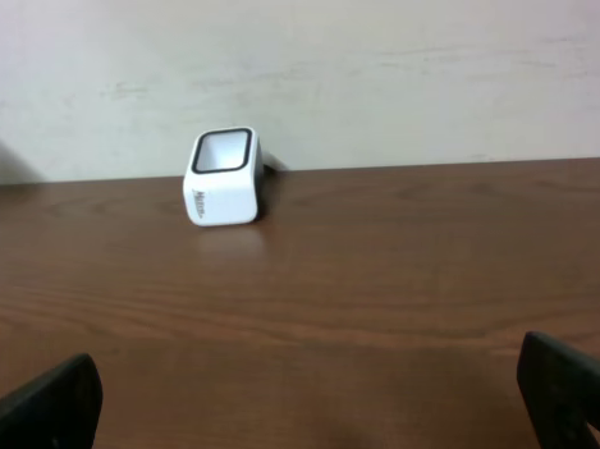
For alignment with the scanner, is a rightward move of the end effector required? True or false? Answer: false
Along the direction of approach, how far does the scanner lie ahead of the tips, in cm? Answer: 39.5
